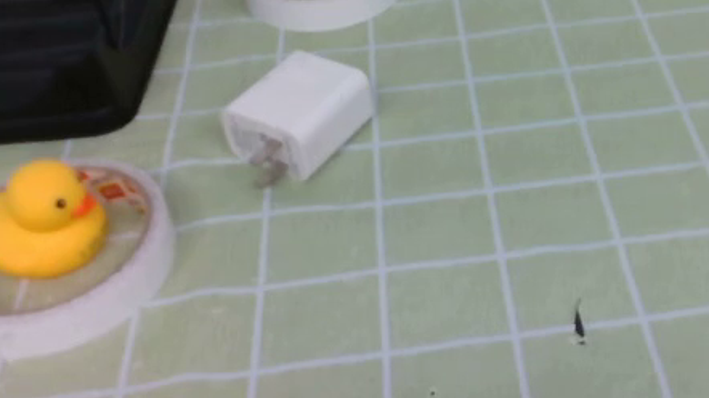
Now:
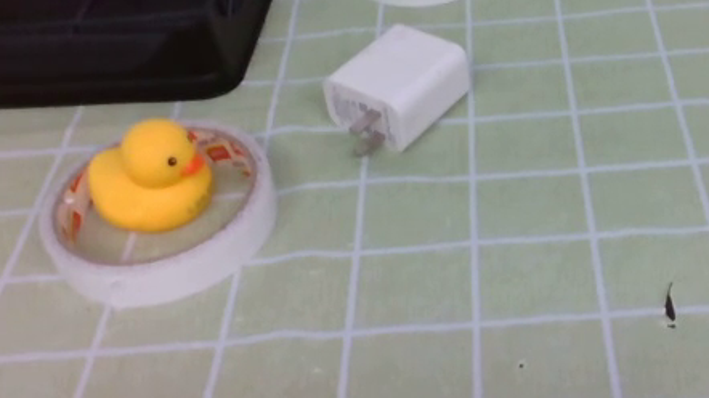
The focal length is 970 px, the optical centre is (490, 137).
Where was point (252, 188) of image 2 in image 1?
[148, 227]
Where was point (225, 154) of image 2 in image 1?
[119, 193]
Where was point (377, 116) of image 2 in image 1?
[278, 145]
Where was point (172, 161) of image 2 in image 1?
[61, 203]
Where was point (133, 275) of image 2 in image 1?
[23, 324]
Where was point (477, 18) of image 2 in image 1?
[379, 41]
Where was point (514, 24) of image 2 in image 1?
[417, 46]
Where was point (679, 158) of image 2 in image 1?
[584, 173]
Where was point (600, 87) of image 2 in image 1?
[505, 106]
